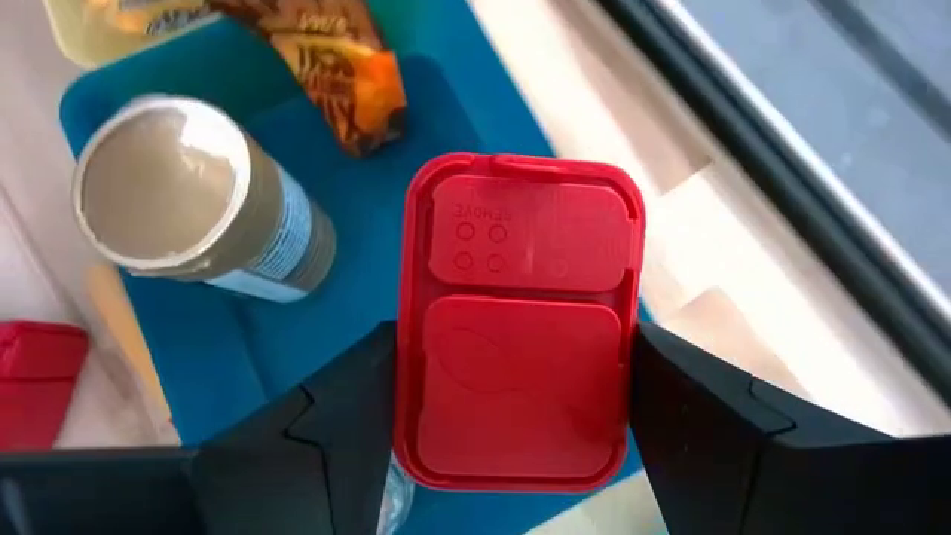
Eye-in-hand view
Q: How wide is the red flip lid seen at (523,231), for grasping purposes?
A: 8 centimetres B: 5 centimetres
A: B: 5 centimetres
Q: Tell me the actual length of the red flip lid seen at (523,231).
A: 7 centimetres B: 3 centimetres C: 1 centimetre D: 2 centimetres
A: A: 7 centimetres
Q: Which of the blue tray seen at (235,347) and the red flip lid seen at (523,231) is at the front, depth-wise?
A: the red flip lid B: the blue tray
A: A: the red flip lid
